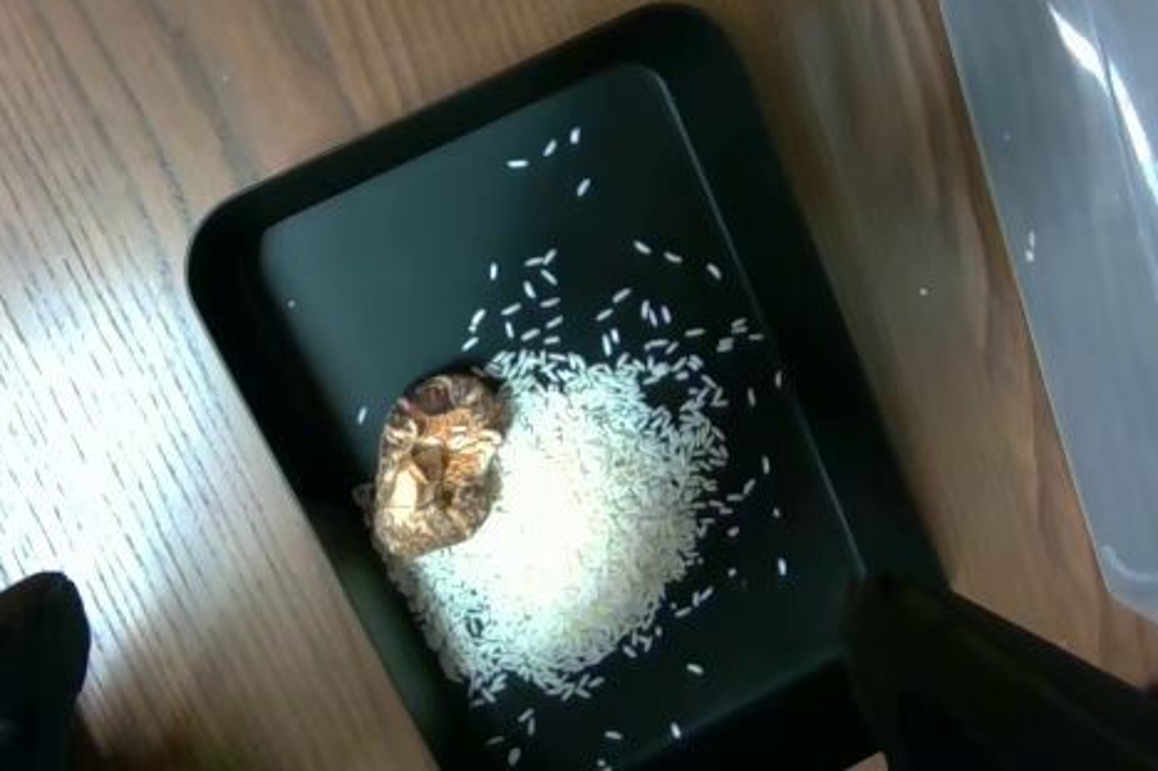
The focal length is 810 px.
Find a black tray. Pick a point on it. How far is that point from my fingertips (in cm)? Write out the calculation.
Where the fingertips would meet: pixel (458, 611), depth ≈ 9.5 cm
Black tray: pixel (343, 254), depth ≈ 28.4 cm
Ahead = object depth − fingertip depth = 28.4 − 9.5 = 18.9 cm
Right of the fingertips ≈ -4.2 cm
Down from the fingertips ≈ -5.9 cm
Straight-line distance = √(ahead² + right² + down²) = √(18.9² + (-4.2)² + (-5.9)²) = 20.2 cm
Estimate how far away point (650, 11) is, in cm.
25.2
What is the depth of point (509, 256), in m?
0.29
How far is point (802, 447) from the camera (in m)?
0.31
